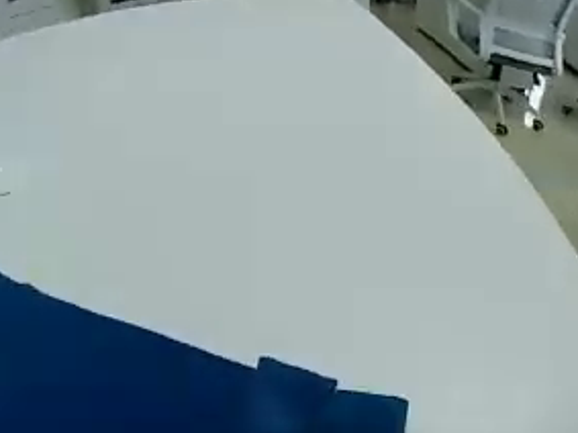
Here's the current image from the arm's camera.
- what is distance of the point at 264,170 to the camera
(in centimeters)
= 34.1
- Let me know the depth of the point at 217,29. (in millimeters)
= 624
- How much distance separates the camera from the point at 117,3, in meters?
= 3.703
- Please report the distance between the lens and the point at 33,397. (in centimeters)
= 18.2
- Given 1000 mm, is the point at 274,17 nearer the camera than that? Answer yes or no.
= yes
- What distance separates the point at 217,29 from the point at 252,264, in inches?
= 19.3
